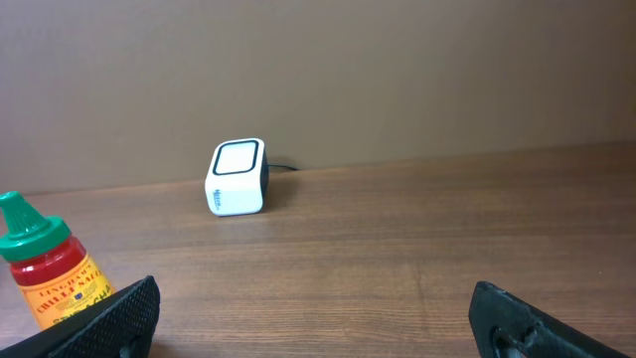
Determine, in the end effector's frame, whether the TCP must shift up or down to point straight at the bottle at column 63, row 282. down
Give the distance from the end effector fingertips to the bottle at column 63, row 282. 23.5 cm
